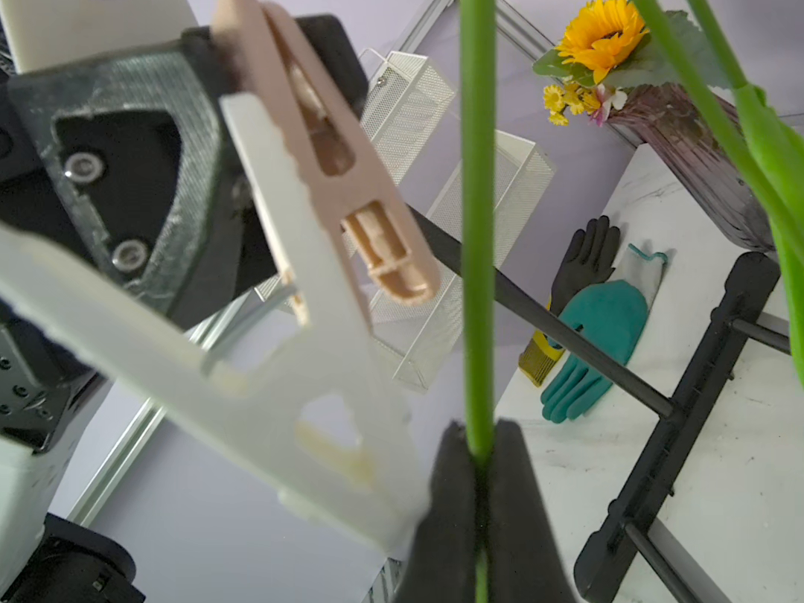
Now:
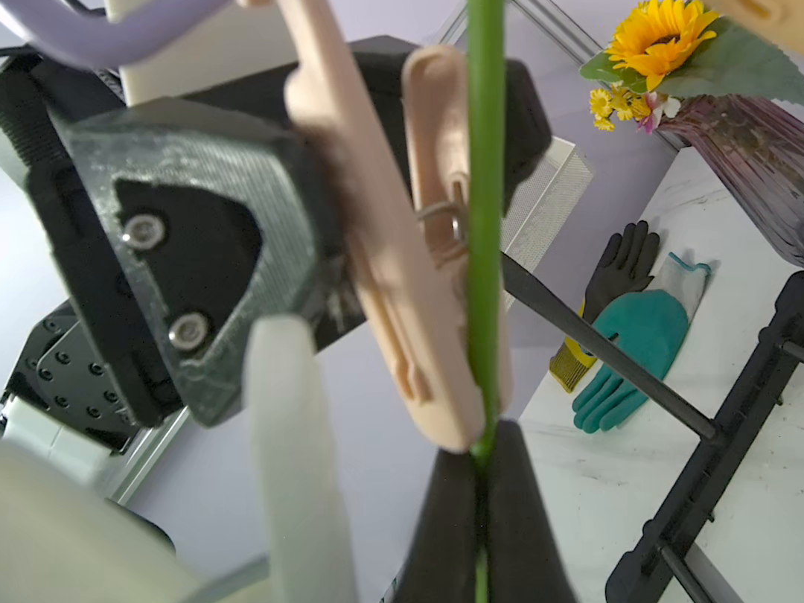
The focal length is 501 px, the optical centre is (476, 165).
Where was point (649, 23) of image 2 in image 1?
[596, 20]
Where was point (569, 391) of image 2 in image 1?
[537, 385]
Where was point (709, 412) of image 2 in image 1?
[667, 391]
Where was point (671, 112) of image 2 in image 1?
[619, 104]
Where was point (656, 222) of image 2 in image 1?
[616, 217]
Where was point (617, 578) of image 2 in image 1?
[585, 558]
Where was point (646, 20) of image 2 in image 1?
[593, 18]
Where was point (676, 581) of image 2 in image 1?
[640, 556]
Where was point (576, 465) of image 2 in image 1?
[545, 456]
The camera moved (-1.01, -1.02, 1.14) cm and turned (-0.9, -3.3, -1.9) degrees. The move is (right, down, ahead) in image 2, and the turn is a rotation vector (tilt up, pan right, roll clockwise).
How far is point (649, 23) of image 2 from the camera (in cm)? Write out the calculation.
Same point in image 1: (596, 20)
Lens distortion: small, but non-square pixels can throw off triangulation
Depth ≈ 37.5 cm
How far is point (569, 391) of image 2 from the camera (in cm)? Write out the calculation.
Same point in image 1: (537, 385)
Lens distortion: small, but non-square pixels can throw off triangulation
Depth ≈ 65.1 cm
